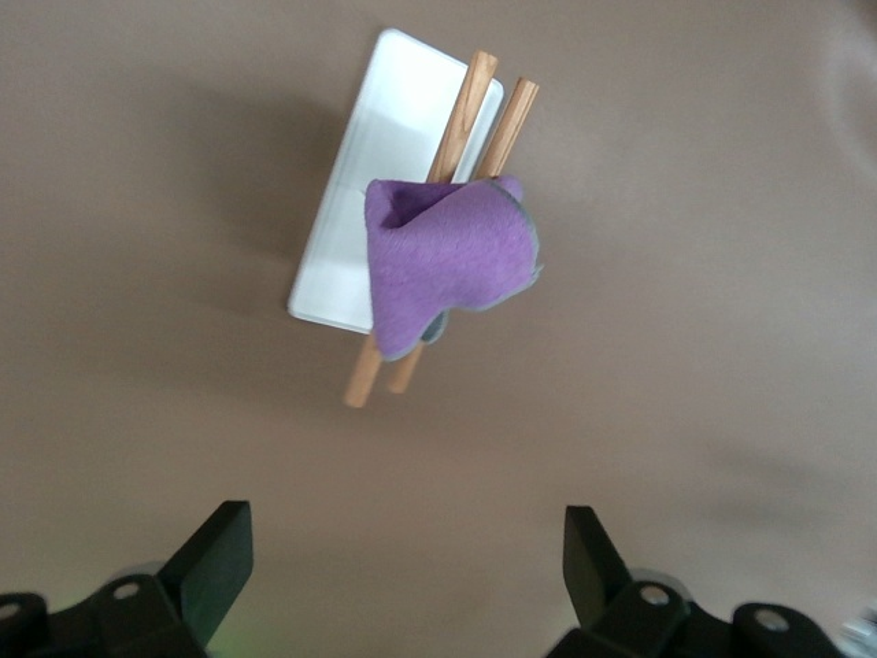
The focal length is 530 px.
### fingertips—the purple cloth at pixel (455, 246) distance? A rough figure will do.
17 centimetres

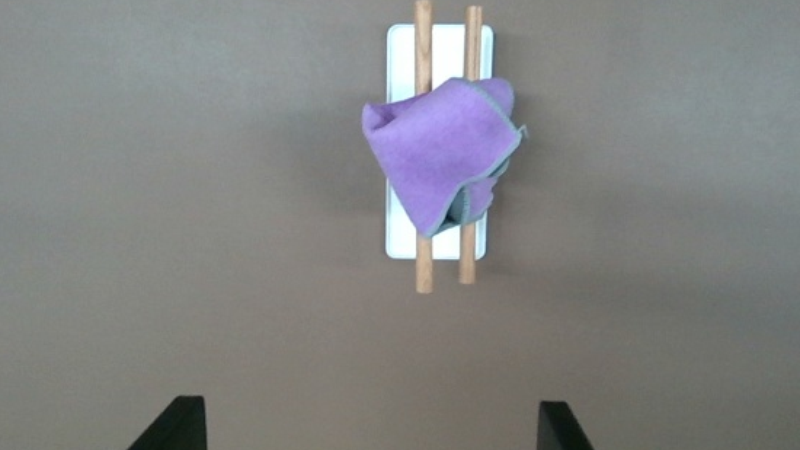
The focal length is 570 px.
### fingertips—the purple cloth at pixel (444, 141) distance? A rough figure will do.
29 centimetres

